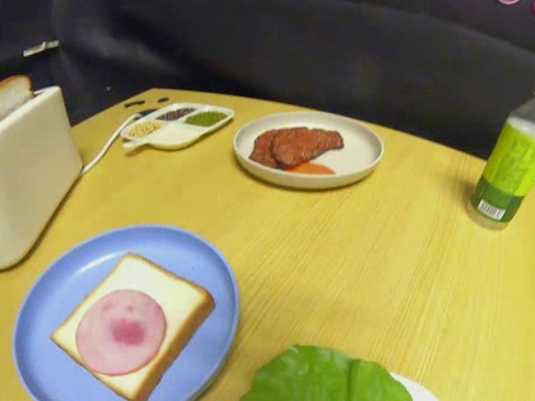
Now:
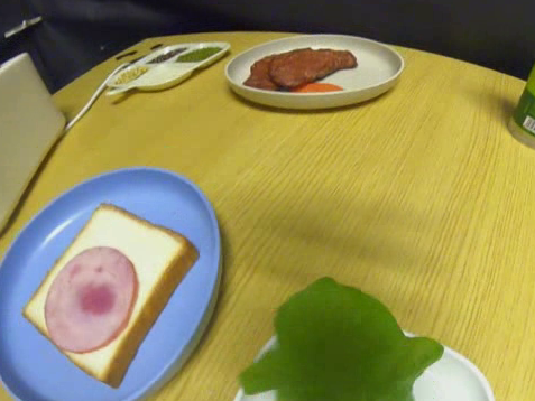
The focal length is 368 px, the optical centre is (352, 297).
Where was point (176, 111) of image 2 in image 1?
[187, 174]
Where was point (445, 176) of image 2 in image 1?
[412, 253]
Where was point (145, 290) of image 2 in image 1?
[172, 330]
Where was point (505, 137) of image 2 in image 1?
[462, 218]
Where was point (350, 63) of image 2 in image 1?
[338, 144]
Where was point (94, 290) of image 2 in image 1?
[126, 325]
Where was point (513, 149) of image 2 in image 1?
[468, 229]
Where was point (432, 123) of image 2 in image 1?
[403, 206]
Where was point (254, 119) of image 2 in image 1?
[256, 193]
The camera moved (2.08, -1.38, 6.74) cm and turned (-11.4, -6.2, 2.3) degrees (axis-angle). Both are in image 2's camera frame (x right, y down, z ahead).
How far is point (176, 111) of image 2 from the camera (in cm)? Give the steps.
Match in image 1: (187, 174)
Lens distortion: too large to triangulate
Depth ≈ 33.5 cm
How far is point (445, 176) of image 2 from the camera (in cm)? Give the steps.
Match in image 1: (412, 253)
Lens distortion: too large to triangulate
Depth ≈ 28.7 cm
